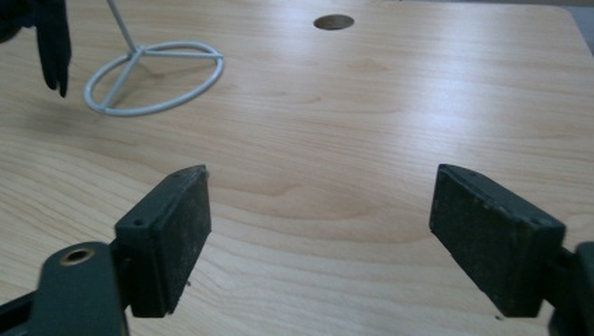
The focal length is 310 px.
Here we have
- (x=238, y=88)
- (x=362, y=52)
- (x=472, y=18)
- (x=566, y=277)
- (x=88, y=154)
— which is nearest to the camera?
(x=566, y=277)

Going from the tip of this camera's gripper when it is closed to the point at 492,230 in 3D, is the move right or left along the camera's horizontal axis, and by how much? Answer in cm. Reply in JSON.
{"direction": "right", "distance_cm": 3.8}

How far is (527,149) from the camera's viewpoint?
20.1 cm

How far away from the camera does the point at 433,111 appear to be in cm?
23.4

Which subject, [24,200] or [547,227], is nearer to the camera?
[547,227]

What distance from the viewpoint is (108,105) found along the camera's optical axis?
27.0 cm

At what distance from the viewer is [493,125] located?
8.60 inches

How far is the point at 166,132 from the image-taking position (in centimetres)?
24.5

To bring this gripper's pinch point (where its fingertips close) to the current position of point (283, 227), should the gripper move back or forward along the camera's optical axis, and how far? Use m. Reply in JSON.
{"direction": "forward", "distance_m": 0.061}

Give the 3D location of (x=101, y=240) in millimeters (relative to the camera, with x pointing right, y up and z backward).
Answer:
(-114, -42, -177)

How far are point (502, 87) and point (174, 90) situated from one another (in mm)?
288

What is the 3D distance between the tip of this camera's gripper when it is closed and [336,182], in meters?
0.083

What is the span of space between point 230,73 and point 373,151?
0.561 feet

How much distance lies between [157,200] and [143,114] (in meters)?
0.218

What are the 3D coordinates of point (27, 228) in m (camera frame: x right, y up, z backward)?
(-0.167, -0.038, -0.188)

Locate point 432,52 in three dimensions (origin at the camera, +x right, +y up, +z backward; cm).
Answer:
(13.3, 11.3, -29.5)

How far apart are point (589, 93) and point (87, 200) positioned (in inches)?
14.78

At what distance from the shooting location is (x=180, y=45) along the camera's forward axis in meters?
0.351

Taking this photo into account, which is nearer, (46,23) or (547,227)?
(547,227)

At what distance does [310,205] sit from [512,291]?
122mm

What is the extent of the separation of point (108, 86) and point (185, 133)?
13.2cm

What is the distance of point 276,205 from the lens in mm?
185

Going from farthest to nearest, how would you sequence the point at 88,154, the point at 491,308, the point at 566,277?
the point at 88,154 → the point at 491,308 → the point at 566,277

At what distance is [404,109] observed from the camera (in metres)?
0.239

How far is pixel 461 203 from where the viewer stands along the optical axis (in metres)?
0.084

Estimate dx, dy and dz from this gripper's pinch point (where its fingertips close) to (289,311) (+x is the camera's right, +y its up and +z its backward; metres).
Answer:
(-0.012, -0.059, -0.029)

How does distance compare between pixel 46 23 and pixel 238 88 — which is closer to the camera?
pixel 46 23
